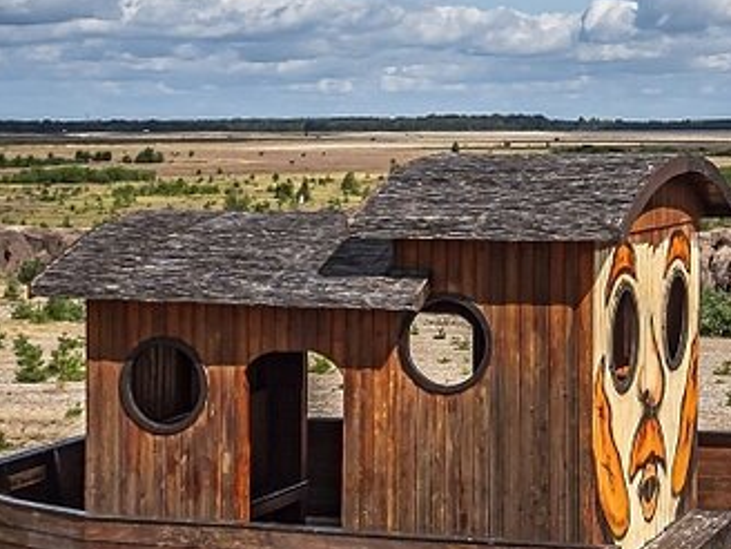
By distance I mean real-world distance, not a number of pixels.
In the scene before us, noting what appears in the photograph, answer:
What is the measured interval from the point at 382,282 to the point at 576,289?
1326mm

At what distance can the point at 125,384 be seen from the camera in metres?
14.7

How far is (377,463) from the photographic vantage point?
13890mm

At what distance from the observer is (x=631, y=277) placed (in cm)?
1415

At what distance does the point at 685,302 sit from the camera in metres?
15.5

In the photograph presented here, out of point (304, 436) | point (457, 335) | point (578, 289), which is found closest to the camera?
point (578, 289)

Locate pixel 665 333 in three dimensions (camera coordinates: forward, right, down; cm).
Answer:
(1510, 224, 45)

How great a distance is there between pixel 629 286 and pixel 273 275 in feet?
8.08

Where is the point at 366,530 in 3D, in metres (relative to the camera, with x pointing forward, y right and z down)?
(13.79, 0.02, 1.71)

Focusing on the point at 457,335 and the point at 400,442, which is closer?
the point at 400,442

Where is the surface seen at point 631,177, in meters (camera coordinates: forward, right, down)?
(13.70, 1.80, -0.66)

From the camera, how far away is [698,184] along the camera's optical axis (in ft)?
50.1

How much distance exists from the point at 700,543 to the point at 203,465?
143 inches

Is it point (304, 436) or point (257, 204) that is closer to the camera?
point (304, 436)

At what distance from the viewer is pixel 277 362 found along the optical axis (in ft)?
56.4

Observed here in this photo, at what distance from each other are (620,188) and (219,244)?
3.01 meters

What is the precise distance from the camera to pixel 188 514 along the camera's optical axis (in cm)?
1447

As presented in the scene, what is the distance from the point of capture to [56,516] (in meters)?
13.9

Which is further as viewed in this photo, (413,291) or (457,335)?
(457,335)

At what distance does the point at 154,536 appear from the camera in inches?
534

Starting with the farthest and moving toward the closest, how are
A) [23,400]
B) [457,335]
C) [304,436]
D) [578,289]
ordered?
[457,335]
[23,400]
[304,436]
[578,289]

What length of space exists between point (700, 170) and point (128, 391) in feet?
14.5

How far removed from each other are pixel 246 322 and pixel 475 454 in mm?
1873
